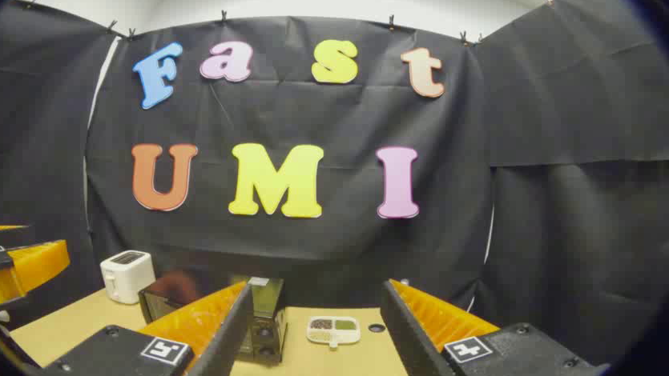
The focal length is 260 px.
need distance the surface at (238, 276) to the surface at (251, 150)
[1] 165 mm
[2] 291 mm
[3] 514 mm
[3]
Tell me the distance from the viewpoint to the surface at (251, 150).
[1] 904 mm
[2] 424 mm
[1]
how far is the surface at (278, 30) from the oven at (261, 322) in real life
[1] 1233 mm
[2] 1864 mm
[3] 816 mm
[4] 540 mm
[1]
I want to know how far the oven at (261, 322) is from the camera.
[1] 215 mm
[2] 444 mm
[2]
